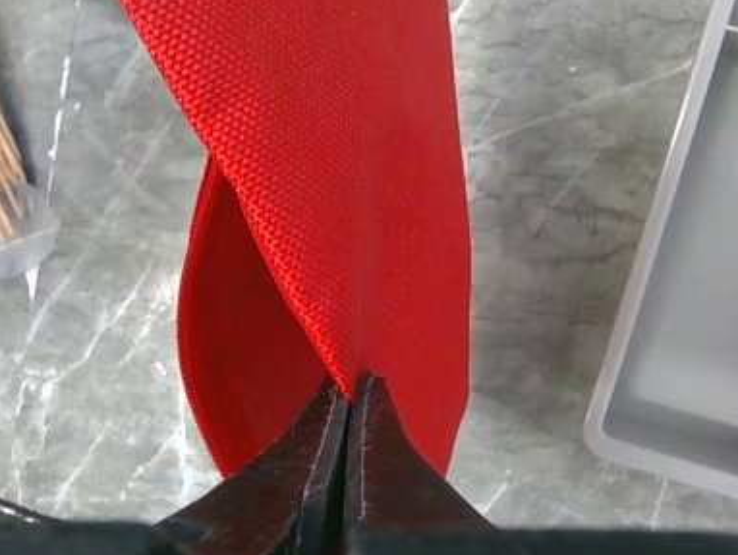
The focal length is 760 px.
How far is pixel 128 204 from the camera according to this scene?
0.34 m

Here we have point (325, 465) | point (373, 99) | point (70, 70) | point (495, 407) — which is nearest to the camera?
point (325, 465)

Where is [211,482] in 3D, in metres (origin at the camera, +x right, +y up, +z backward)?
(-0.071, -0.092, -0.340)

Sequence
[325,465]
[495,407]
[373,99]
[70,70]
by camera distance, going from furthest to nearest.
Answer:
[70,70], [495,407], [373,99], [325,465]

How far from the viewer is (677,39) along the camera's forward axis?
275mm

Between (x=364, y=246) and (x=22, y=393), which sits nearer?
(x=364, y=246)

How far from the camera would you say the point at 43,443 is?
359 mm

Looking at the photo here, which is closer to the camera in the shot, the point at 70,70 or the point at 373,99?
the point at 373,99

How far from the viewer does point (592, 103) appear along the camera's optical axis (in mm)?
284

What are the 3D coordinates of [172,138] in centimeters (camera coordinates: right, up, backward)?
(-8.4, 5.9, -32.7)

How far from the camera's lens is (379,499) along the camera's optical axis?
85 mm

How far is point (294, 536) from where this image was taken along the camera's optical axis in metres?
0.07

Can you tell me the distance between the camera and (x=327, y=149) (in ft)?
0.44

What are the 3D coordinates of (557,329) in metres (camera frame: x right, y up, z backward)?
(0.074, -0.021, -0.296)

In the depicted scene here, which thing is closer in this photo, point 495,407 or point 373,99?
point 373,99

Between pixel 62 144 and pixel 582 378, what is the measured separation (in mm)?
245

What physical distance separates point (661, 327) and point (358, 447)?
0.21 m

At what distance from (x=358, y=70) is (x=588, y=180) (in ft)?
0.55

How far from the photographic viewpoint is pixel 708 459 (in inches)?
10.37

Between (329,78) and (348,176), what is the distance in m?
0.02

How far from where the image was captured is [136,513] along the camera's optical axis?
13.83 inches

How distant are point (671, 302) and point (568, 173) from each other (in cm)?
6.2

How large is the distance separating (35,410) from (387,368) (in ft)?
0.86
